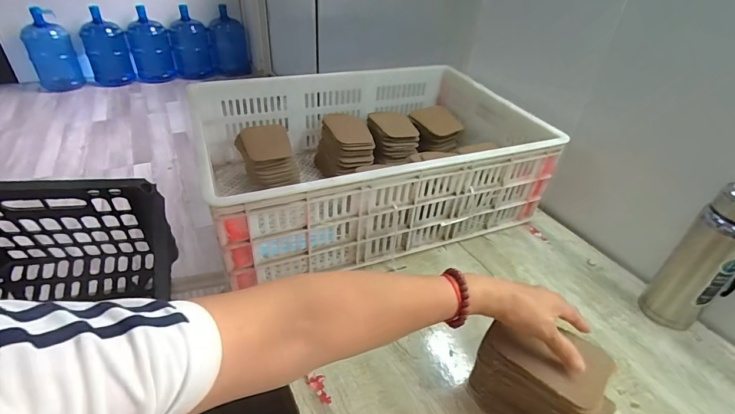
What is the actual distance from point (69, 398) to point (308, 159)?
786 mm

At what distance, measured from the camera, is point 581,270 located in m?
0.685

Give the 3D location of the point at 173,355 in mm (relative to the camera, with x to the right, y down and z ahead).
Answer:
(-109, 83, 214)

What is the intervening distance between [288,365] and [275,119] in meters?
0.683

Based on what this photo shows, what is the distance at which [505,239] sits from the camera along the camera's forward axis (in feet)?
2.424

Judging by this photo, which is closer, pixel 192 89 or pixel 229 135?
pixel 192 89

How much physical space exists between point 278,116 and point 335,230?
1.372ft

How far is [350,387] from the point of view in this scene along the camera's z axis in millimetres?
482

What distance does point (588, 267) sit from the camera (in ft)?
2.267

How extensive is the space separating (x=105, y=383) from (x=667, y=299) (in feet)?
2.337

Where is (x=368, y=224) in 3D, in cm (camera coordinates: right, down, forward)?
(0.2, 2.9, 60.5)

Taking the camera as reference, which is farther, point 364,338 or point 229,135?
point 229,135

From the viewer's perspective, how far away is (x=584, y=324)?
0.443 meters

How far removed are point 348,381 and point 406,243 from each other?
0.258 m

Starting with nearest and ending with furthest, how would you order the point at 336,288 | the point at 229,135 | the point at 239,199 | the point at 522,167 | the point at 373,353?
the point at 336,288 < the point at 239,199 < the point at 373,353 < the point at 522,167 < the point at 229,135

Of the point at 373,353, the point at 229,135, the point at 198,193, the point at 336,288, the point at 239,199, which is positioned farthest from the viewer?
the point at 198,193

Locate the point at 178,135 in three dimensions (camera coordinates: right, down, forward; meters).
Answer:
(-1.276, -0.484, 2.579)

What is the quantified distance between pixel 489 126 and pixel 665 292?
0.459 m

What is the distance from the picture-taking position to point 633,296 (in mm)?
643

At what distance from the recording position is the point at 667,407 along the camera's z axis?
49.1 cm

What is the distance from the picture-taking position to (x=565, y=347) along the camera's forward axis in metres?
0.390

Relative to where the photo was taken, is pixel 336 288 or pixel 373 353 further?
pixel 373 353

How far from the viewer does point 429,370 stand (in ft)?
1.668
